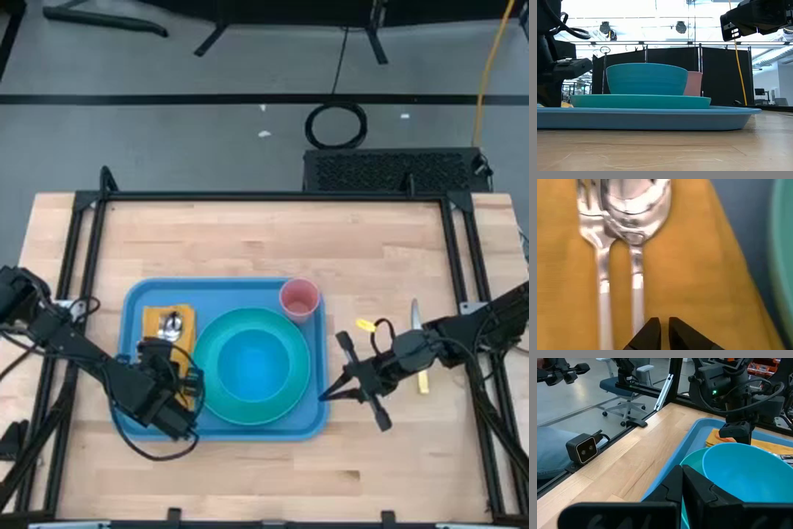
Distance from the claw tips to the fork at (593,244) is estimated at 2.1 inches.
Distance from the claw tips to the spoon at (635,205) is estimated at 2.4 inches.
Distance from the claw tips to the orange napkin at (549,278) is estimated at 2.5 inches.
